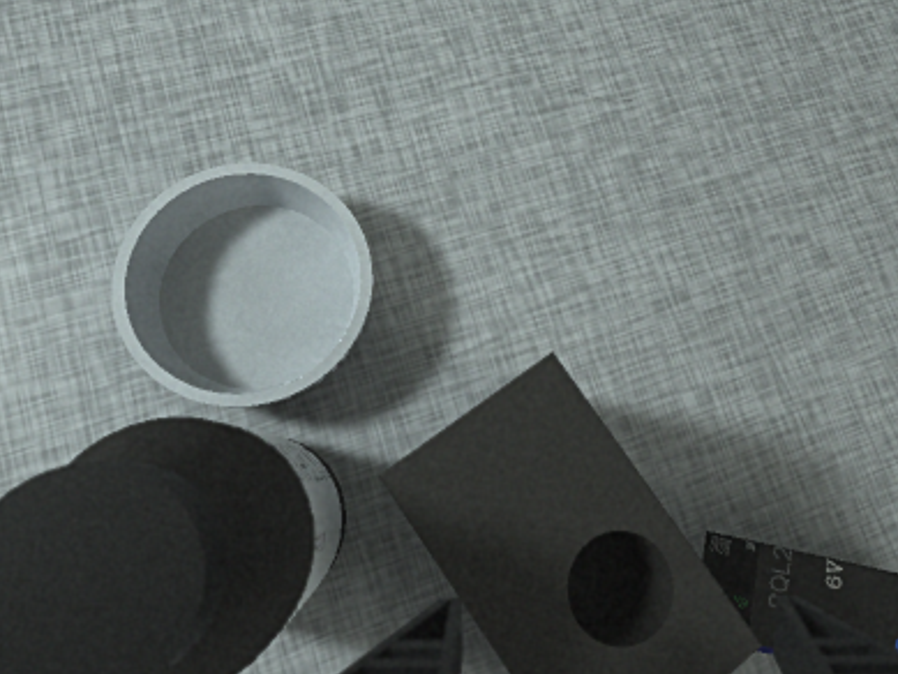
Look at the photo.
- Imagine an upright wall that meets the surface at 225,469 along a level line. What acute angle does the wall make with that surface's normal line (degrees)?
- 67°
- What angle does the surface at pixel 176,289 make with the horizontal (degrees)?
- 0°
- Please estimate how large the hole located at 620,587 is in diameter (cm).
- 2.1 centimetres
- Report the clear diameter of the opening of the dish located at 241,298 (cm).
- 5.9 centimetres
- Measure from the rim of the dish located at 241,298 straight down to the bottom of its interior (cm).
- 1.8 centimetres
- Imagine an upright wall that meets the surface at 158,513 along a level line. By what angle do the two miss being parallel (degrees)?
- 90°
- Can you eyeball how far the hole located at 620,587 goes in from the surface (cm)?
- 2.4 centimetres
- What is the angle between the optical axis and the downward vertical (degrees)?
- 9°
